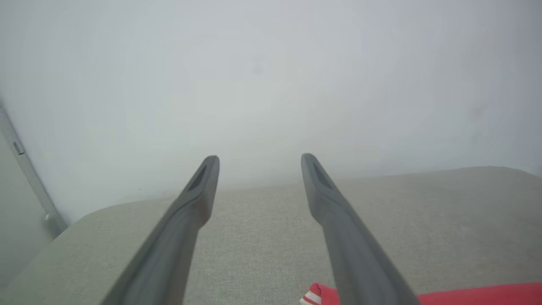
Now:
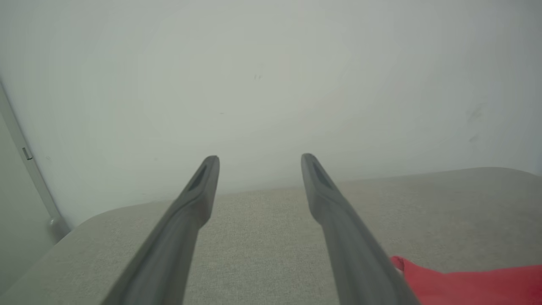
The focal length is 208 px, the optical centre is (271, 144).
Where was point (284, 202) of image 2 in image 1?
[283, 203]
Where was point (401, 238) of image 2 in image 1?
[402, 244]
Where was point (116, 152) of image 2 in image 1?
[110, 148]
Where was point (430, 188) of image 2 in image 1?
[431, 190]
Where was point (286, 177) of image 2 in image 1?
[285, 174]
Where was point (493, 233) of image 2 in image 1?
[494, 240]
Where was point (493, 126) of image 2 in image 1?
[495, 124]
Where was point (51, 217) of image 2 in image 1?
[45, 212]
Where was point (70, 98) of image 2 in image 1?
[61, 91]
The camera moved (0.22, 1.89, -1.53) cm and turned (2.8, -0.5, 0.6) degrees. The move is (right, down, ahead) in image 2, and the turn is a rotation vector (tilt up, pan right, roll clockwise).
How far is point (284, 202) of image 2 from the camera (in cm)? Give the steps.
In image 1: (283, 203)
Lens distortion: small
Corrected for the turn = (283, 203) rotated by (-2.8, 0.5, -0.6) degrees = (286, 214)
Disparity in y = 214 - 202 = 12 px
Pixels from centre = 214 - 144 = 70 px
Depth = (focal length × move down - pixels from centre × move ahead) / disparity = (208 × 1.89 - 70 × (-1.53)) / 12 = (393.12 - (-107.1)) / 12 = 500.22 / 12 = 41.7 cm
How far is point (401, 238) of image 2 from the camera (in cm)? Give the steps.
In image 1: (402, 244)
Lens distortion: small
Corrected for the turn = (402, 244) rotated by (-2.8, 0.5, -0.6) degrees = (409, 256)
Disparity in y = 256 - 238 = 18 px
Pixels from centre = 256 - 144 = 112 px
Depth = (focal length × move down - pixels from centre × move ahead) / disparity = (208 × 1.89 - 112 × (-1.53)) / 18 = (393.12 - (-171.36)) / 18 = 564.48 / 18 = 31.4 cm
